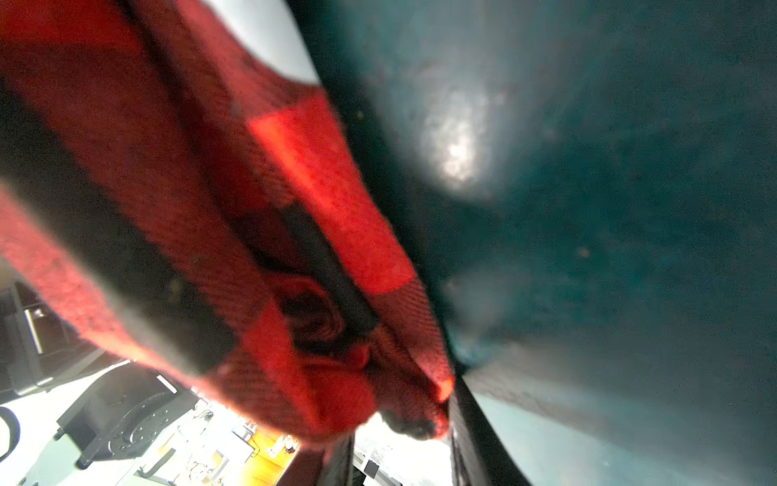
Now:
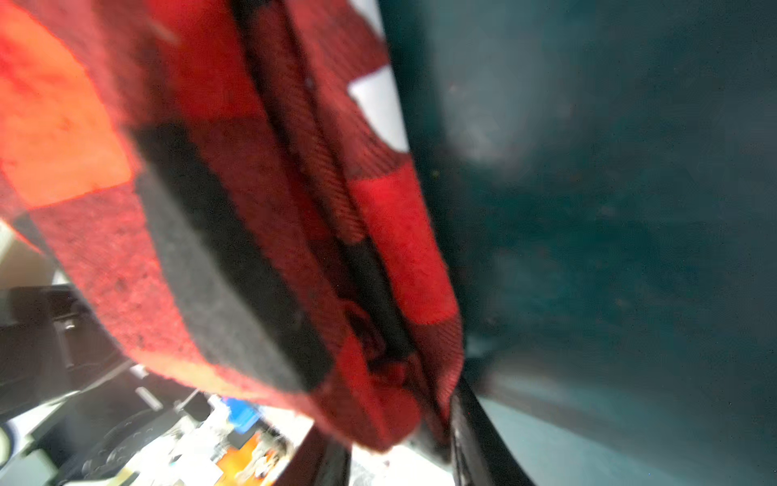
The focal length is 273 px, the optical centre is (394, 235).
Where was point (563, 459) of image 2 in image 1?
[548, 435]
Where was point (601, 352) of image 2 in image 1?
[573, 320]
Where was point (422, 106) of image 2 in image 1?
[334, 26]
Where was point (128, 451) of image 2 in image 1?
[148, 432]
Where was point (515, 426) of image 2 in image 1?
[496, 402]
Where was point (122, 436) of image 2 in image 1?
[135, 420]
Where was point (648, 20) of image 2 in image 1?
out of view
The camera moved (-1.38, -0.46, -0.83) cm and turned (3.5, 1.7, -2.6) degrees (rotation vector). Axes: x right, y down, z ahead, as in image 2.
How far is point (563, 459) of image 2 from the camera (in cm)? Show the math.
Match in image 1: (548, 435)
Lens distortion: small, but non-square pixels can throw off triangulation
Depth ≈ 9.1 cm
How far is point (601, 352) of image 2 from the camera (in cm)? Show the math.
Match in image 1: (573, 320)
Lens distortion: small
Without the rotation = (573, 320) rotated by (-3.5, -1.7, 2.6) degrees = (561, 345)
Disparity in x = 561 − 601 = -40 px
Pixels from centre = 561 − 394 = 167 px
Depth = (focal length × move right − pixels from centre × move ahead) / disparity = (273 × (-1.38) − 167 × (-0.83)) / (-40) = (-376.74 − (-138.61)) / (-40) = -238.13 / (-40) = 6.0 cm
